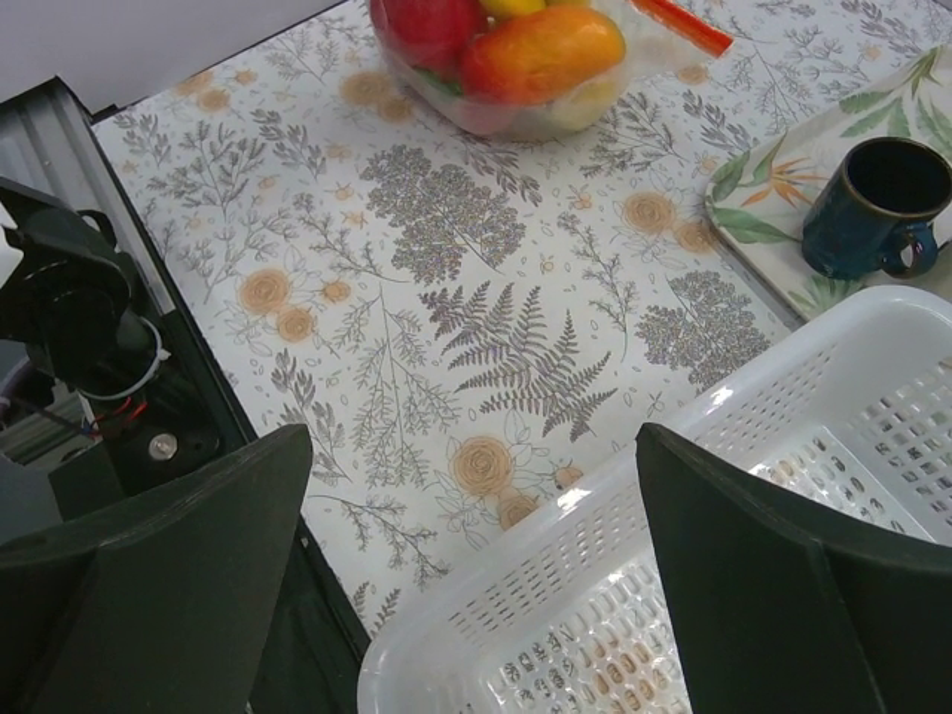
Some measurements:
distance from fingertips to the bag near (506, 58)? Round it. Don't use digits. Thirty-three centimetres.
